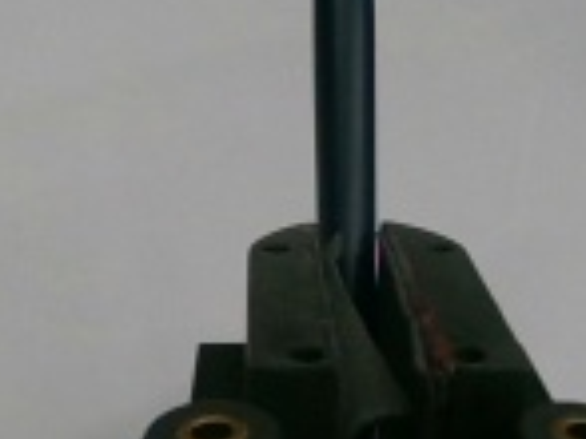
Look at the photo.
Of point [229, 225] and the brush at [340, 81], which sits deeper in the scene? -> Point [229, 225].
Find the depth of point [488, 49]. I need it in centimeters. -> ~30.3 cm.
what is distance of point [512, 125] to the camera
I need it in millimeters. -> ~271 mm.
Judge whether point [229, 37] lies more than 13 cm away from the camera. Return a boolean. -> True
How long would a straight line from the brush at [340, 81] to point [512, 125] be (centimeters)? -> ~18.6 cm.
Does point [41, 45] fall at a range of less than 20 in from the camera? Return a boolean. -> True
